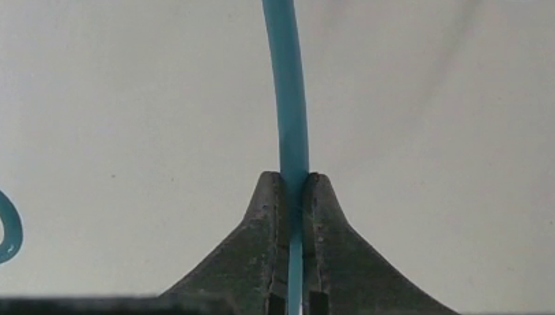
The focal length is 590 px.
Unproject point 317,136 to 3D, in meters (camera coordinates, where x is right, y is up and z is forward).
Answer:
(0.020, 0.011, 0.293)

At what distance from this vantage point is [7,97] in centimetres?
34.9

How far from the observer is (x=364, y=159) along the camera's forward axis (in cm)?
28.8

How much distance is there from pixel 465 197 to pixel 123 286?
0.20 metres

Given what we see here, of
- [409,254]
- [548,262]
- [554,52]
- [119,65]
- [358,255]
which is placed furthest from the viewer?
[119,65]

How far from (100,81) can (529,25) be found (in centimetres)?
22.1

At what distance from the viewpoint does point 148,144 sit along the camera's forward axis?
32.6 cm

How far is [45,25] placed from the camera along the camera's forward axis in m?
0.33

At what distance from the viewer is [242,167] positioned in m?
0.31

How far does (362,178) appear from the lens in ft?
0.95

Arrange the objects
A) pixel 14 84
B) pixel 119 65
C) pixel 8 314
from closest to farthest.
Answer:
1. pixel 8 314
2. pixel 119 65
3. pixel 14 84

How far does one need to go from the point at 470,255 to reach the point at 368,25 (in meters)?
0.12

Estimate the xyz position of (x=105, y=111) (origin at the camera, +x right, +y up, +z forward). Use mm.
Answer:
(-94, 26, 330)

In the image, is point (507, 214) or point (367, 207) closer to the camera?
point (507, 214)

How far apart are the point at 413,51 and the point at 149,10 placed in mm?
137

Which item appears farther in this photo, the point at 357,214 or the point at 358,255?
the point at 357,214

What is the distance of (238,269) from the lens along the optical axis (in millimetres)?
88

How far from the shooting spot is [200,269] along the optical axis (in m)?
0.09

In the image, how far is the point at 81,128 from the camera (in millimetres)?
338

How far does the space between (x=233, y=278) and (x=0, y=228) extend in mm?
336

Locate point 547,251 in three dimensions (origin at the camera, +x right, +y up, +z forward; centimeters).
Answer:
(12.6, -4.3, 27.2)

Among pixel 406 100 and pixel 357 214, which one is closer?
pixel 406 100

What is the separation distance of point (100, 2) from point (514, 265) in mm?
249
